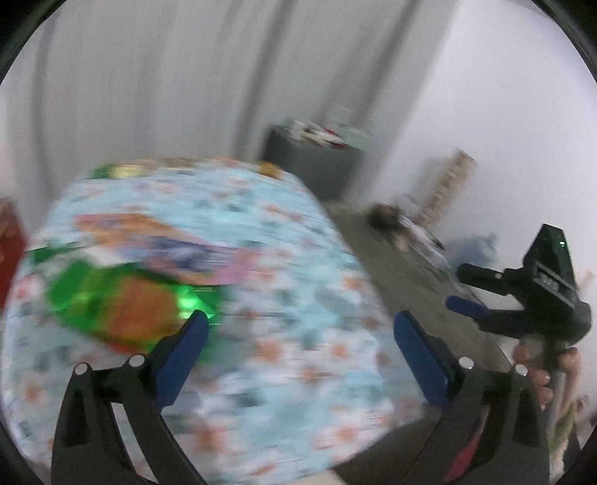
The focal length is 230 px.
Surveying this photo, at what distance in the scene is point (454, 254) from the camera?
4.759ft

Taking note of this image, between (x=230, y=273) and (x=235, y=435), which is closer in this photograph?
(x=235, y=435)

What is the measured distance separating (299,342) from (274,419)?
0.296ft

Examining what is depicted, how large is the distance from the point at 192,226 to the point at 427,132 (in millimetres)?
1683

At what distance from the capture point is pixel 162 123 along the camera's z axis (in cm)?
81.2

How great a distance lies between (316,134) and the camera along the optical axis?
1213 mm

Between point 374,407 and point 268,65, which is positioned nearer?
point 374,407

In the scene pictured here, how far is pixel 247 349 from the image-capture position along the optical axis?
8.35 inches

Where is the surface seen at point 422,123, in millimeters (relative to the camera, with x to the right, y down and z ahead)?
(841, -865, 1215)

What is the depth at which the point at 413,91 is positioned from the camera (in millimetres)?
1038

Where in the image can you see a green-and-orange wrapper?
(111,297)

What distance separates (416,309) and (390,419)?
981 millimetres

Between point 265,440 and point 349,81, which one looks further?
point 349,81

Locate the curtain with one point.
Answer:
[149, 75]

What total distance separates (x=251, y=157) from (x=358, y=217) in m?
0.799

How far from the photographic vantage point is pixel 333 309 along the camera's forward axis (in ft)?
0.933

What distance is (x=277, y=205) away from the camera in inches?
16.44

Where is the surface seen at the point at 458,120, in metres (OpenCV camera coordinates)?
(1.244, -1.010, 1.239)

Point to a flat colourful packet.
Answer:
(164, 241)

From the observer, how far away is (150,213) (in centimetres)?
30.2
